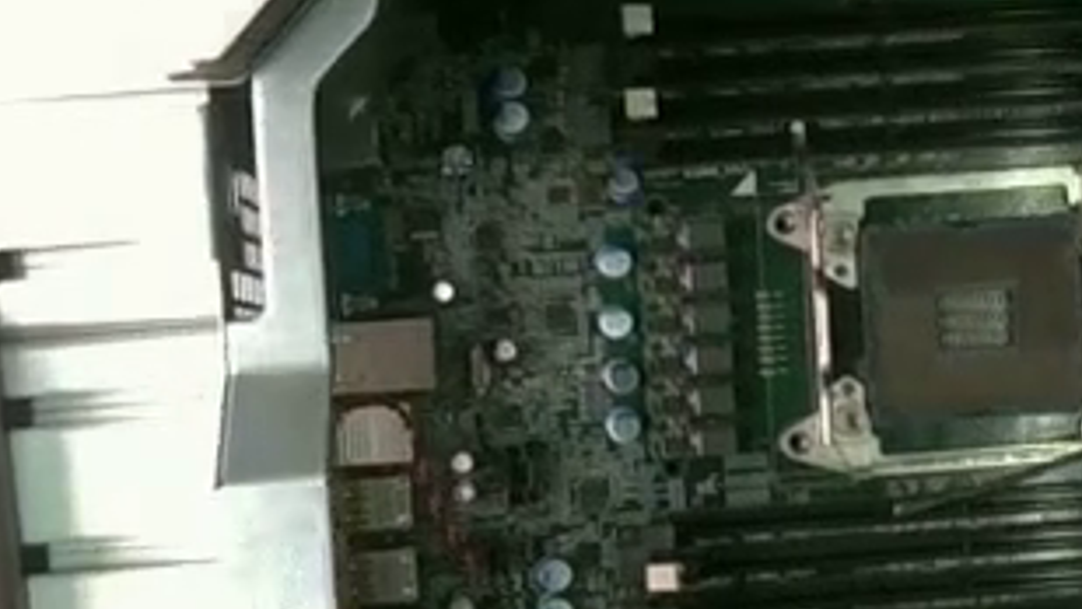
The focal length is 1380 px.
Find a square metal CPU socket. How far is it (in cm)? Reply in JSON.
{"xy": [971, 306], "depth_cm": 35.2}
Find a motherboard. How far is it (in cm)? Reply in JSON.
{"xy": [926, 411], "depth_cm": 35.3}
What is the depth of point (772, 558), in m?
0.352
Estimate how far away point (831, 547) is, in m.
0.352
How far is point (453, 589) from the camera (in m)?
0.352
